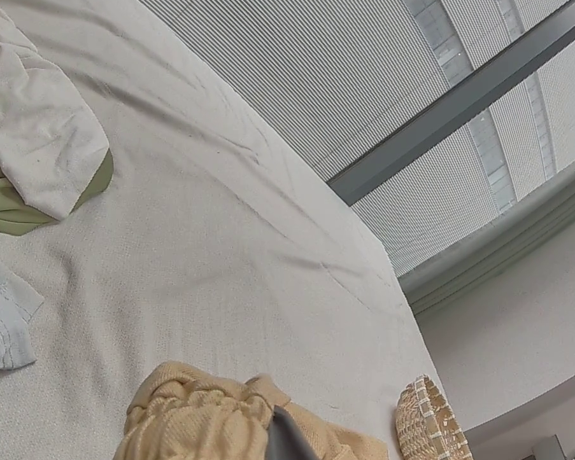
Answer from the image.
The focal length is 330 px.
| the surface at (447, 141) z-depth | 141.0 cm. |
| the surface at (386, 3) z-depth | 108.4 cm. |
| the surface at (303, 90) z-depth | 125.0 cm. |
| the surface at (106, 168) z-depth | 30.6 cm. |
| the surface at (528, 214) z-depth | 161.5 cm. |
